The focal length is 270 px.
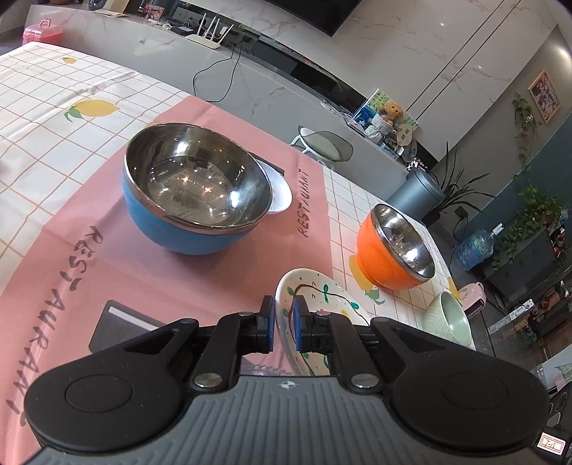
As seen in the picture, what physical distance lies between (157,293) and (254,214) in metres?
0.096

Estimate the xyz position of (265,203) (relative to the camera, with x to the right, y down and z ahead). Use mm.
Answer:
(-16, -28, 208)

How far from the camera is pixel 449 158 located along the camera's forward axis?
5.224 ft

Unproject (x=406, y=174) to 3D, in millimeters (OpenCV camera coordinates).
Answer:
(738, -397, 1477)

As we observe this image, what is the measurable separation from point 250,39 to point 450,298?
1557 millimetres

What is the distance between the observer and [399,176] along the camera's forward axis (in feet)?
4.902

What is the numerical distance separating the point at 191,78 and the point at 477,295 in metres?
2.007

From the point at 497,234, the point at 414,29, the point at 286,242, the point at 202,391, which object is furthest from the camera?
the point at 497,234

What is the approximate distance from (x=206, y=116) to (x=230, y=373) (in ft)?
1.320

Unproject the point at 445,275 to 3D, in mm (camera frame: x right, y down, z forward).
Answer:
(359, 83, 519)

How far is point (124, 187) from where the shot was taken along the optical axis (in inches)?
6.00

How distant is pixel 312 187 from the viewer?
16.08 inches

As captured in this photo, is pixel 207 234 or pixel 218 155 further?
pixel 218 155

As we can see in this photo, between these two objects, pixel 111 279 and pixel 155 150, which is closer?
pixel 111 279

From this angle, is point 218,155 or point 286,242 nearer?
point 218,155

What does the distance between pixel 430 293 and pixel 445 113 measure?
1.550 metres

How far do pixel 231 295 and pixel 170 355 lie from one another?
14.7 cm

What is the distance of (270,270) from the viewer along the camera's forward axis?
0.255m

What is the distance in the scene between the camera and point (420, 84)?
128.8cm

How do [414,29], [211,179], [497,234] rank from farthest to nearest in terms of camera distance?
[497,234], [414,29], [211,179]

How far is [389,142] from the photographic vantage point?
1485 millimetres

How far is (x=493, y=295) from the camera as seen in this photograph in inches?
85.90

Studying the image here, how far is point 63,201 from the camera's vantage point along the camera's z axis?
0.541ft
